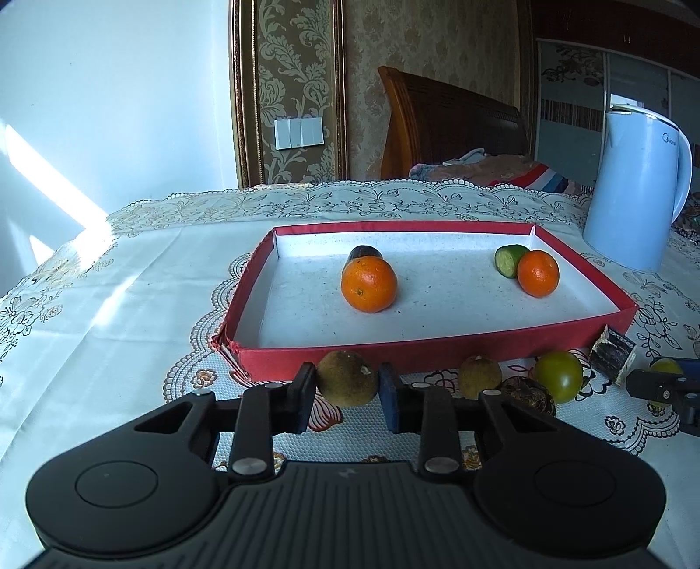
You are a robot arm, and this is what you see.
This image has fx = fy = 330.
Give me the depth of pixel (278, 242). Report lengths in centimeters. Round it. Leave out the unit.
34
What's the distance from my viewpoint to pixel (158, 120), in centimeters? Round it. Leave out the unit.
65
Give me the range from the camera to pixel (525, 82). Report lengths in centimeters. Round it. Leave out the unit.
210
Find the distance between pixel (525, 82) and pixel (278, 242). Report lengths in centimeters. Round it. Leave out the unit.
296
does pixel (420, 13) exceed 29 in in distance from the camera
yes
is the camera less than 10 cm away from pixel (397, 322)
no
